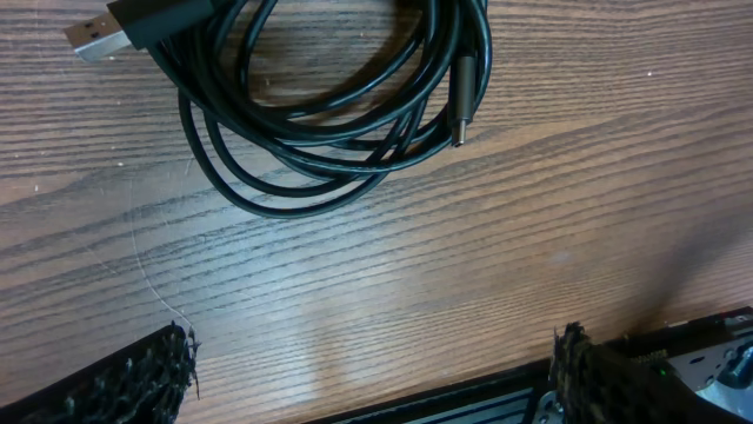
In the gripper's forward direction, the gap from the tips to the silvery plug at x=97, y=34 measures 4.0 cm.
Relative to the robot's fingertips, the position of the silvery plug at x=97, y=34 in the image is higher.
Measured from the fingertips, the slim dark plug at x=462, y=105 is 7.9 cm away.
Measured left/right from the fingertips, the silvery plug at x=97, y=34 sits 7.4 cm left.
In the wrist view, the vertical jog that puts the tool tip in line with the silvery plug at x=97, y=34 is 7.0 cm up.
